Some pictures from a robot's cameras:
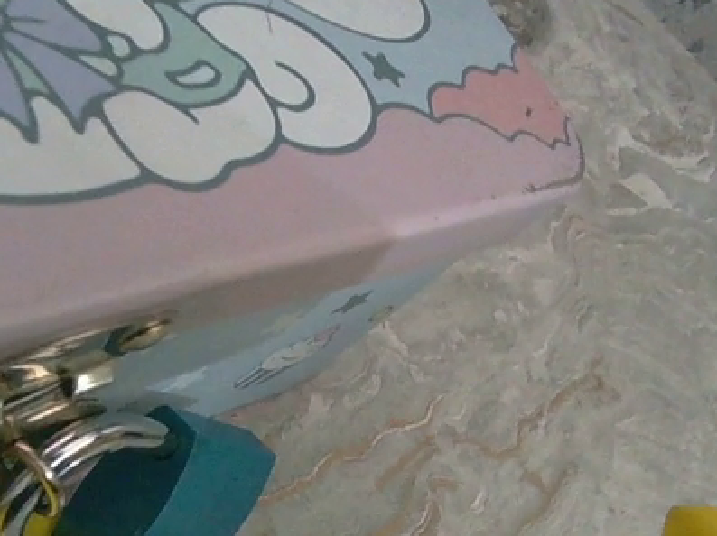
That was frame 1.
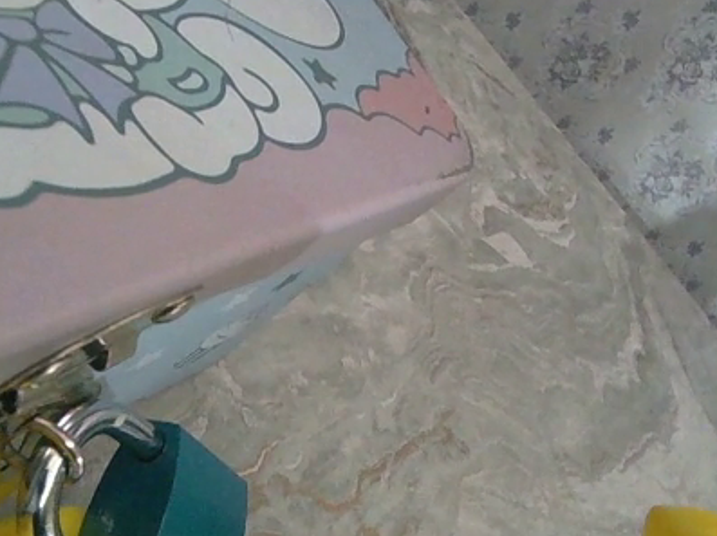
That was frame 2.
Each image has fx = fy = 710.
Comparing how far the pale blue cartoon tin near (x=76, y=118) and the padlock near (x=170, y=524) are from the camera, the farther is the padlock.
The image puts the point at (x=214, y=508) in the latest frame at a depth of 87 millimetres.
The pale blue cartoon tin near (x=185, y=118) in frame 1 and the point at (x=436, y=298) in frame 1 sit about 135 millimetres from each other.
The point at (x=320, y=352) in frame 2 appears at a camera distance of 188 millimetres.
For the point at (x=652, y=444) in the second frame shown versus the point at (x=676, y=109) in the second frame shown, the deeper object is the point at (x=676, y=109) in the second frame shown.
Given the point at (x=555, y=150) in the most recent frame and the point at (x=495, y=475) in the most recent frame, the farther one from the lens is the point at (x=555, y=150) in the most recent frame.
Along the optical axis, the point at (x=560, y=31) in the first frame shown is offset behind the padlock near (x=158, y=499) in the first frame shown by 278 millimetres.
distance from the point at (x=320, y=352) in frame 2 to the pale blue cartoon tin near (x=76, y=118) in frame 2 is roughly 137 millimetres
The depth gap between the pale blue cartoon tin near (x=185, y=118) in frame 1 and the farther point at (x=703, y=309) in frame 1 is 222 millimetres.
